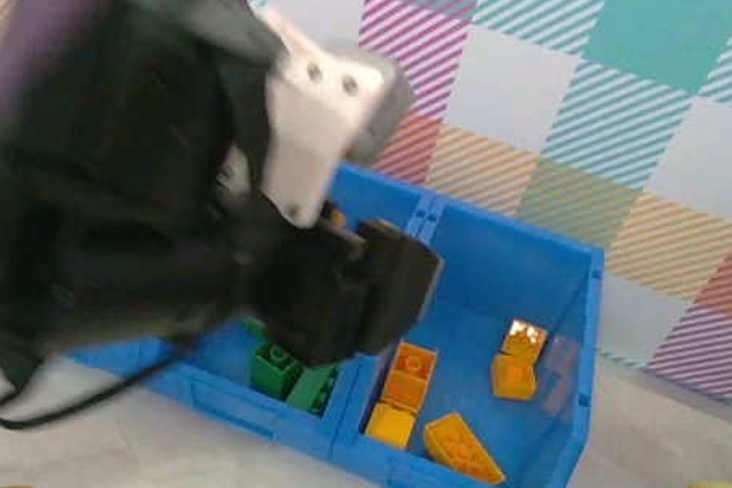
Working left-to-right across the frame, which of the orange lego seen at column 514, row 382 and the green lego seen at column 273, row 367 gets handled last, the orange lego seen at column 514, row 382 or the green lego seen at column 273, row 367?

The orange lego.

If a flashlight at the orange lego seen at column 514, row 382 were aimed straight at the green lego seen at column 273, row 367, which way across the photo would its beam point, left or right?

Left.

